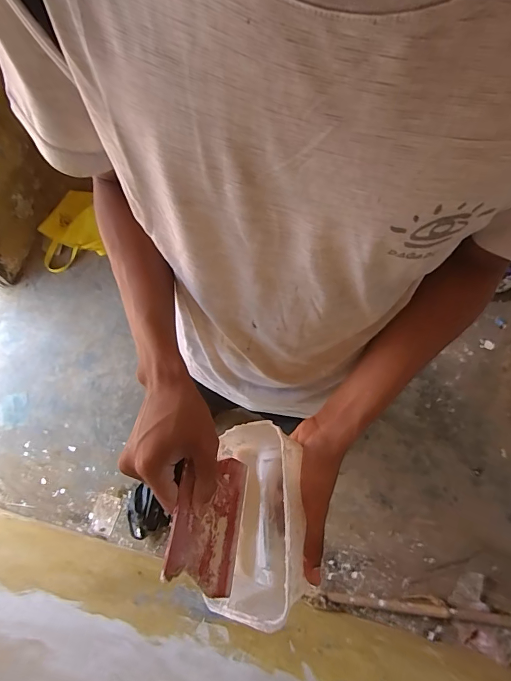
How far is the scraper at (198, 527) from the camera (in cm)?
35.2
